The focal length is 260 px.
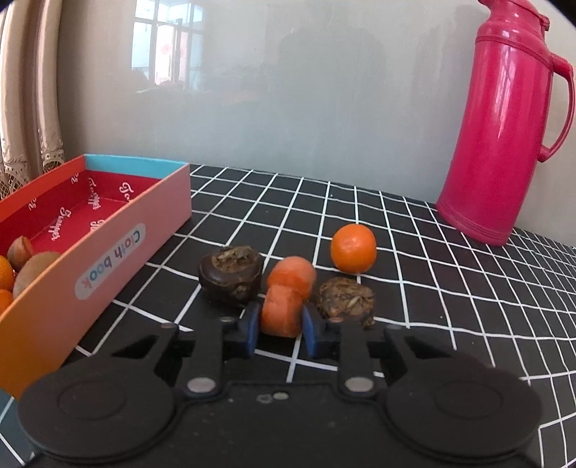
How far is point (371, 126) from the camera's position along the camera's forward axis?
0.372 metres

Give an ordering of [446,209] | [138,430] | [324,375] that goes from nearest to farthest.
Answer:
[138,430], [324,375], [446,209]

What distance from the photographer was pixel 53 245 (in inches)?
7.93

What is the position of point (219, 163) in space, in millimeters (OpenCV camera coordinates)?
(-112, -145, 455)

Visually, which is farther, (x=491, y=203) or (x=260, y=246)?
(x=491, y=203)

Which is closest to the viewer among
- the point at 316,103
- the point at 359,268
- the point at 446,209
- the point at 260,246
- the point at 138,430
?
the point at 138,430

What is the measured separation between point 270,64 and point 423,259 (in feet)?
1.154

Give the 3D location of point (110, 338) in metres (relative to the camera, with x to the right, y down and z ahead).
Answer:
(-0.112, 0.061, 0.141)

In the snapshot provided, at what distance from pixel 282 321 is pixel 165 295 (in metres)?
0.092

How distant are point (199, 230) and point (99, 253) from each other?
4.75 inches

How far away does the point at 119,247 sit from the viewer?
164 millimetres

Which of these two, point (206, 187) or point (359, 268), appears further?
point (206, 187)

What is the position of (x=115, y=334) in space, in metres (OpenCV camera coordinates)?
(-0.109, 0.060, 0.145)

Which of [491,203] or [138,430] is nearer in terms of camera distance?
[138,430]

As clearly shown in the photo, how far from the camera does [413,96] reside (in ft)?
1.080

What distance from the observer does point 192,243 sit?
9.37 inches

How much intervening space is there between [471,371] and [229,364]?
0.424 ft

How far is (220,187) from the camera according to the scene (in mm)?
343

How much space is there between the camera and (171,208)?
227 mm

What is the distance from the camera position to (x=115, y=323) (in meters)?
0.152

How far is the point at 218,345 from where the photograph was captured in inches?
2.96

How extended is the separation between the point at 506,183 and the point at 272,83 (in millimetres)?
374

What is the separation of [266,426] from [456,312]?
0.706 feet
